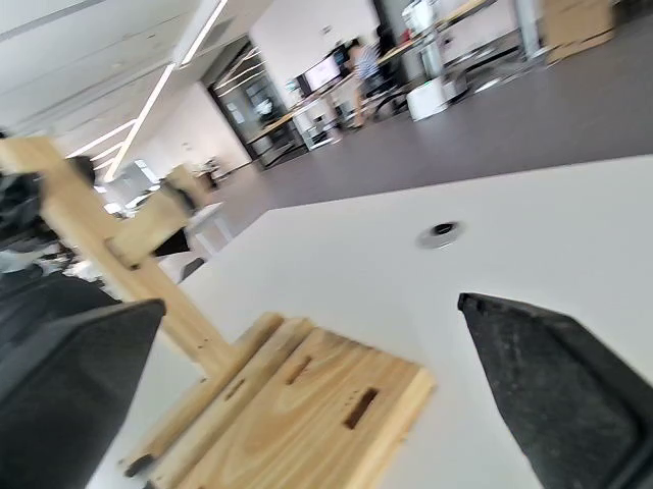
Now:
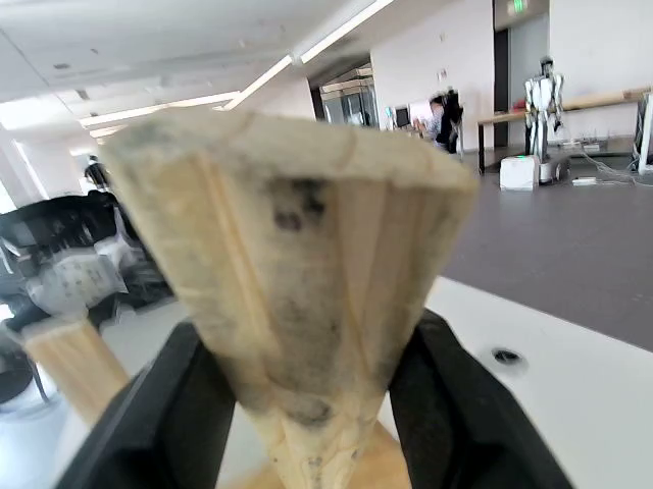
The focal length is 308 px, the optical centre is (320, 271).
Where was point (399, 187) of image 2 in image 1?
moved
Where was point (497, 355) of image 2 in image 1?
[437, 231]
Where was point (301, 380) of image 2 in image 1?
moved
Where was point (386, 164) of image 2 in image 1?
moved
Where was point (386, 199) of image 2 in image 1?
moved
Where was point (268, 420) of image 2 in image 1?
moved
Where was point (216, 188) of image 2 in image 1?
moved
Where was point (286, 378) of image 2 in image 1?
moved
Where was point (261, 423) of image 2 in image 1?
moved
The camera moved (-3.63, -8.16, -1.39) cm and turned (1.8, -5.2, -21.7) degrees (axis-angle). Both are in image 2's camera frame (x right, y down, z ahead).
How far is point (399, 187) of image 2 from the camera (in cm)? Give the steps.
In image 1: it moved, so can't triangulate
Depth by eye ≈ 4.6 cm
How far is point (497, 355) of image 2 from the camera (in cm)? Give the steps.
In image 1: (437, 231)
Lens distortion: small
Corrected for the turn = (437, 231) rotated by (-1.8, 5.2, 21.7) degrees = (474, 292)
Disparity in y = 292 - 355 = -63 px
Pixels from centre = 292 - 271 = 21 px
Depth = (focal length * move down - pixels from centre * move ahead) / disparity = (308 * (-8.16) - 21 * (-1.39)) / (-63) = (-2513.28 - (-29.19)) / (-63) = -2484.09 / (-63) = 39.4 cm
